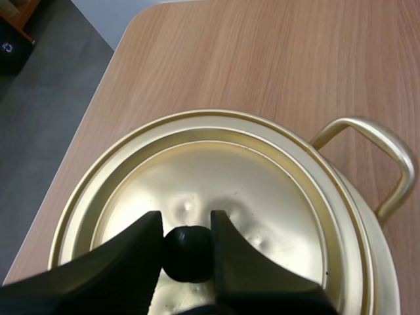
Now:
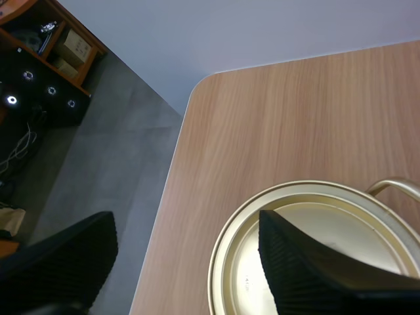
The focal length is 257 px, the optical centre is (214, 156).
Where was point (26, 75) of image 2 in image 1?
out of view
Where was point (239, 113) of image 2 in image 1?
[182, 50]
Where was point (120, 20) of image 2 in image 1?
out of view
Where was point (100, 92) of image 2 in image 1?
[46, 40]
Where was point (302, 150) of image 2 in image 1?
[251, 99]
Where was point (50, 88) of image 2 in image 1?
out of view
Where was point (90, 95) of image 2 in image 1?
[34, 42]
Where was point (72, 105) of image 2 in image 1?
[8, 49]
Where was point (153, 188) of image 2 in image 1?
hidden
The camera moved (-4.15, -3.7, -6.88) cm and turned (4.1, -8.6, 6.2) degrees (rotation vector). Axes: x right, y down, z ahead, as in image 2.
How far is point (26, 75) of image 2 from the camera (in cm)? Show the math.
Same point in image 1: out of view, so can't triangulate
Estimated depth ≈ 159.3 cm
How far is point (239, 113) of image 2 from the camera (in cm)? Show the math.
Same point in image 1: (182, 50)
Lens distortion: small
Corrected for the turn = (182, 50) rotated by (-4.1, 8.6, -6.2) degrees = (211, 74)
Shift in y = 74 - 113 = -39 px
Pixels from centre = 74 - 156 = -82 px
Depth = (focal length * move down - pixels from centre * move ahead) / shift = (257 * (-3.7) - (-82) * (-6.88)) / (-39) = (-950.9 - 564.16) / (-39) = -1515.06 / (-39) = 38.8 cm
